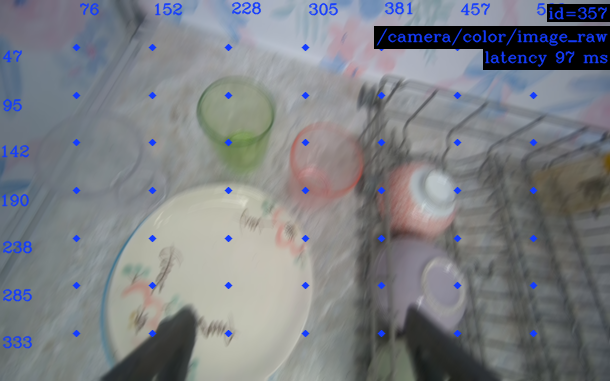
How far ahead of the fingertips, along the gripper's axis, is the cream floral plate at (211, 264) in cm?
Looks like 12.2 cm.
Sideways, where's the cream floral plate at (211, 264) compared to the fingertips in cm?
Estimate: 9.7 cm to the left.
